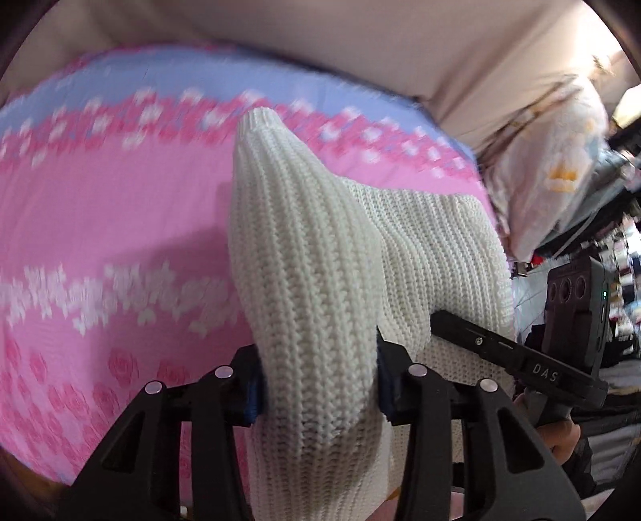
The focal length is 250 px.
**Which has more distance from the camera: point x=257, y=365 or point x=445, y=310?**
point x=445, y=310

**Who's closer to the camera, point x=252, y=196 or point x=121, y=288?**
point x=252, y=196

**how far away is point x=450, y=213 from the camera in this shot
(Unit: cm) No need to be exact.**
18

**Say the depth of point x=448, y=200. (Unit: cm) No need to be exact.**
19

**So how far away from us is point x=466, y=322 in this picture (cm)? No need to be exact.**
16

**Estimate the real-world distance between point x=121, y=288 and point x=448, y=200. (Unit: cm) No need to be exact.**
33

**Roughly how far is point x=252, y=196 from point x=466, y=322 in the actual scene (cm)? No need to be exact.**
16

